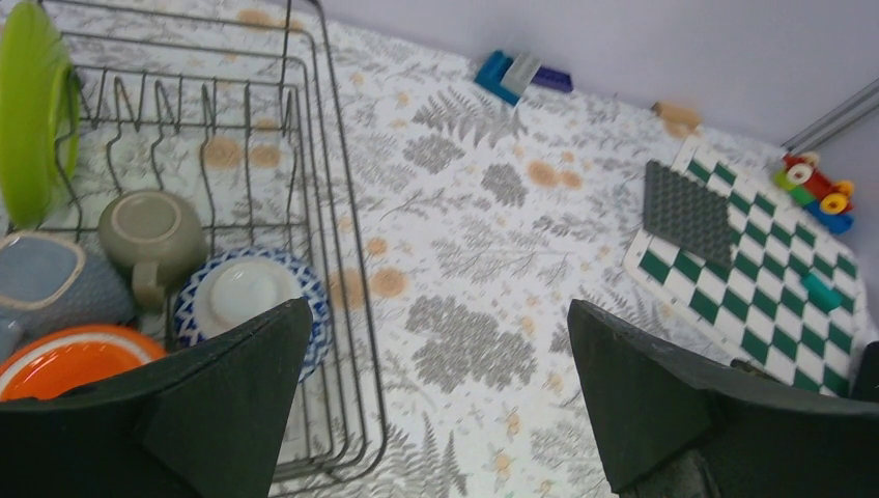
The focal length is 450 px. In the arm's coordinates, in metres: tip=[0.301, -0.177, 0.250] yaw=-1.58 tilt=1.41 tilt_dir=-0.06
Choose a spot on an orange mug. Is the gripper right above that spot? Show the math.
Orange mug: pixel (73, 358)
Where the gripper would land: (339, 426)
Gap right in the picture ≈ -0.148 m
Gap up in the picture ≈ 0.007 m
Picture right, in the arm's axes = (cos(yaw), sin(yaw)) = (cos(-1.58), sin(-1.58)) = (-0.009, -1.000)
Picture up, in the arm's axes = (-sin(yaw), cos(yaw)) = (1.000, -0.009)
Move = gap right × picture right + gap up × picture up = -0.148 × (-0.009, -1.000) + 0.007 × (1.000, -0.009) = (0.008, 0.148) m
New position = tip + move = (0.301, -0.177) + (0.008, 0.148) = (0.309, -0.029) m
Length of the move = √(0.008² + 0.148²) = 0.148 m
Lined up (within 0.02 m)? 0.148 ≥ 0.02, so no
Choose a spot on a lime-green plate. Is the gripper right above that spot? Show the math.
Lime-green plate: pixel (32, 104)
Where the gripper would land: (339, 426)
Gap right in the picture ≈ -0.215 m
Gap up in the picture ≈ 0.149 m
Picture right, in the arm's axes = (cos(yaw), sin(yaw)) = (cos(-1.58), sin(-1.58)) = (-0.009, -1.000)
Picture up, in the arm's axes = (-sin(yaw), cos(yaw)) = (1.000, -0.009)
Move = gap right × picture right + gap up × picture up = -0.215 × (-0.009, -1.000) + 0.149 × (1.000, -0.009) = (0.151, 0.214) m
New position = tip + move = (0.301, -0.177) + (0.151, 0.214) = (0.452, 0.037) m
Length of the move = √(0.151² + 0.214²) = 0.262 m
Lined up (within 0.02 m)? 0.262 ≥ 0.02, so no
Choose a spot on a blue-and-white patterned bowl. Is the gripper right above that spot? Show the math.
Blue-and-white patterned bowl: pixel (249, 296)
Where the gripper would land: (339, 426)
Gap right in the picture ≈ -0.078 m
Gap up in the picture ≈ 0.065 m
Picture right, in the arm's axes = (cos(yaw), sin(yaw)) = (cos(-1.58), sin(-1.58)) = (-0.009, -1.000)
Picture up, in the arm's axes = (-sin(yaw), cos(yaw)) = (1.000, -0.009)
Move = gap right × picture right + gap up × picture up = -0.078 × (-0.009, -1.000) + 0.065 × (1.000, -0.009) = (0.066, 0.077) m
New position = tip + move = (0.301, -0.177) + (0.066, 0.077) = (0.367, -0.100) m
Length of the move = √(0.066² + 0.077²) = 0.101 m
Lined up (within 0.02 m)? 0.101 ≥ 0.02, so no
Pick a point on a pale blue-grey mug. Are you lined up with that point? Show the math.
Pale blue-grey mug: pixel (46, 281)
Where the gripper would land: (339, 426)
Gap right in the picture ≈ -0.172 m
Gap up in the picture ≈ 0.043 m
Picture right, in the arm's axes = (cos(yaw), sin(yaw)) = (cos(-1.58), sin(-1.58)) = (-0.009, -1.000)
Picture up, in the arm's axes = (-sin(yaw), cos(yaw)) = (1.000, -0.009)
Move = gap right × picture right + gap up × picture up = -0.172 × (-0.009, -1.000) + 0.043 × (1.000, -0.009) = (0.045, 0.172) m
New position = tip + move = (0.301, -0.177) + (0.045, 0.172) = (0.346, -0.005) m
Length of the move = √(0.045² + 0.172²) = 0.178 m
Lined up (within 0.02 m)? 0.178 ≥ 0.02, so no
